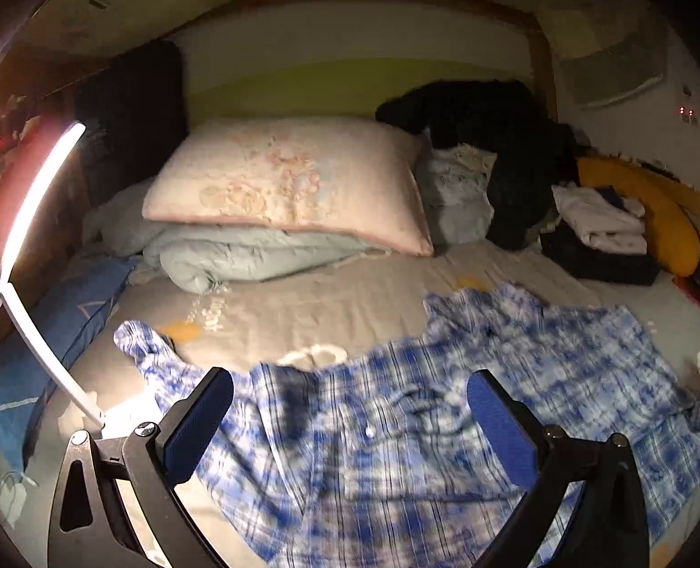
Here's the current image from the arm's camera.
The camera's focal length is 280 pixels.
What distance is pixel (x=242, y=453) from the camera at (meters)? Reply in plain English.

Relative to the camera, pixel (x=242, y=453) sits at a depth of 0.235 meters.

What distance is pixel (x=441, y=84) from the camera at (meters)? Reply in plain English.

Relative to the camera, pixel (x=441, y=84) sits at a depth of 0.661 meters.

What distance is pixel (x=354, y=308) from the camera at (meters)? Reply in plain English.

Relative to the camera, pixel (x=354, y=308) sits at a depth of 0.470 meters.

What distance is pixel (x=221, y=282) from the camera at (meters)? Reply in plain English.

Relative to the camera, pixel (x=221, y=282) sits at a depth of 0.572 meters.

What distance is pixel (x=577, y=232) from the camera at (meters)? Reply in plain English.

Relative to the camera, pixel (x=577, y=232) sits at a depth of 0.434 meters.

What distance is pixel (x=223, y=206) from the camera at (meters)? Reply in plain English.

Relative to the camera, pixel (x=223, y=206) sits at a depth of 0.523 meters.

